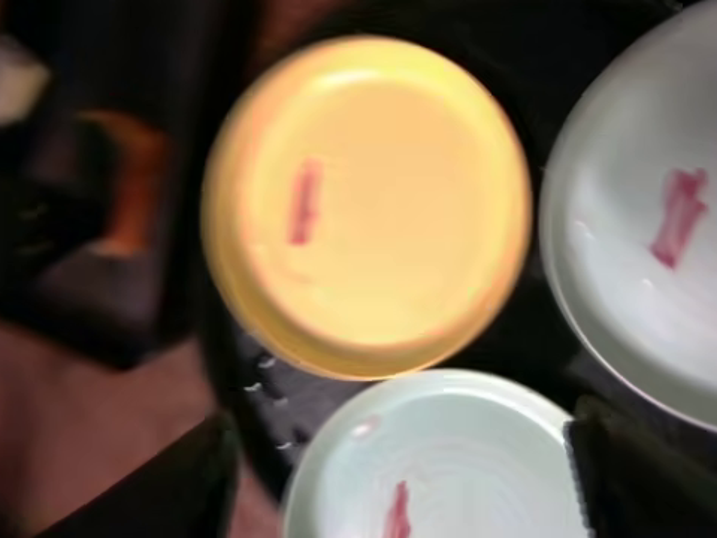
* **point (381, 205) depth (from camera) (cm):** 28
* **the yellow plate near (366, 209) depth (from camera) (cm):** 28
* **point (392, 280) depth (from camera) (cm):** 28
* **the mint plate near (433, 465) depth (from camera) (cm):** 26
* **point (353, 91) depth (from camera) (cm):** 28
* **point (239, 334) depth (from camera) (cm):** 32
